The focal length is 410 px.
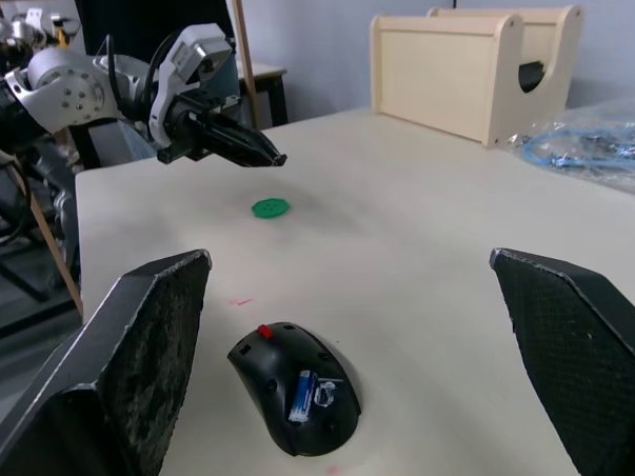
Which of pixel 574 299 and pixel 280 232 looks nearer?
pixel 574 299

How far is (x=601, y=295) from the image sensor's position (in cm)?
7.0

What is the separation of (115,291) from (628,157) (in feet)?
2.049

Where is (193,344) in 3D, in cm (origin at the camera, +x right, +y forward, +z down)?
(-2.7, 9.0, 2.3)

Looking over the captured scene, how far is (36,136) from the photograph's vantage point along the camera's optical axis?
38.1 cm

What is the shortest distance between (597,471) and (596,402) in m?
0.011

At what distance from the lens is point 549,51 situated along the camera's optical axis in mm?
607

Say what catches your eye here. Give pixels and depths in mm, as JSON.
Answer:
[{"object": "battery", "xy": [303, 396], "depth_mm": 246}]

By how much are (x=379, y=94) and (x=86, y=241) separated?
61.5cm

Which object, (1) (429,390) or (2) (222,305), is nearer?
(1) (429,390)

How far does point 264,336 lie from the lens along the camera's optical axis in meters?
0.289

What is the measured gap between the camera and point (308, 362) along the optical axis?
26.3 centimetres

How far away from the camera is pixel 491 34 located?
0.567 metres

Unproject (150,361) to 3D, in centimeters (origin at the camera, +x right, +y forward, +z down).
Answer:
(-2.8, 6.7, 2.0)

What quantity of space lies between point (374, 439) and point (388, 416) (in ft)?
0.061

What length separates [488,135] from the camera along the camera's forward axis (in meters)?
0.638

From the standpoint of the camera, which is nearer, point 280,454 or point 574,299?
point 574,299

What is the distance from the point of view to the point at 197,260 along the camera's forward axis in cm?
9.5
